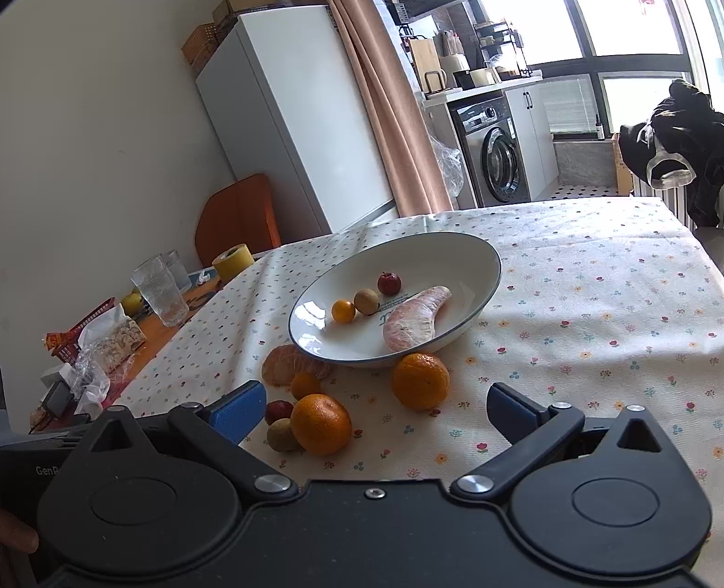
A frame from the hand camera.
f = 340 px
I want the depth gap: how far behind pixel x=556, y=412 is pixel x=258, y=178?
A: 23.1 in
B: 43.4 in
B: 43.4 in

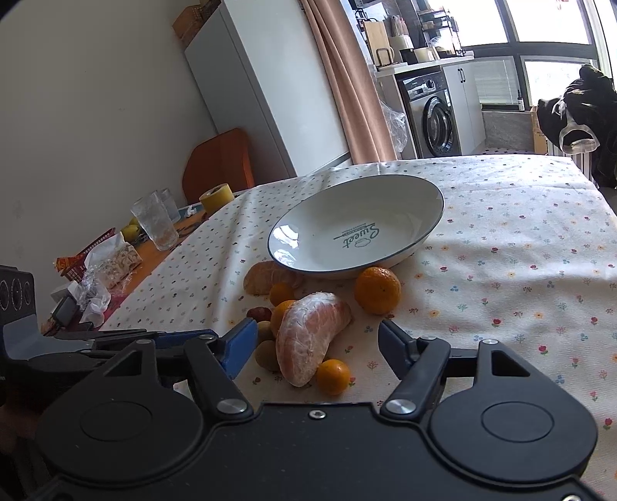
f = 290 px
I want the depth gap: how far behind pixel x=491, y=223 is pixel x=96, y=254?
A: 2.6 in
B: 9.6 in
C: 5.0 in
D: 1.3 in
B: 9.6 in

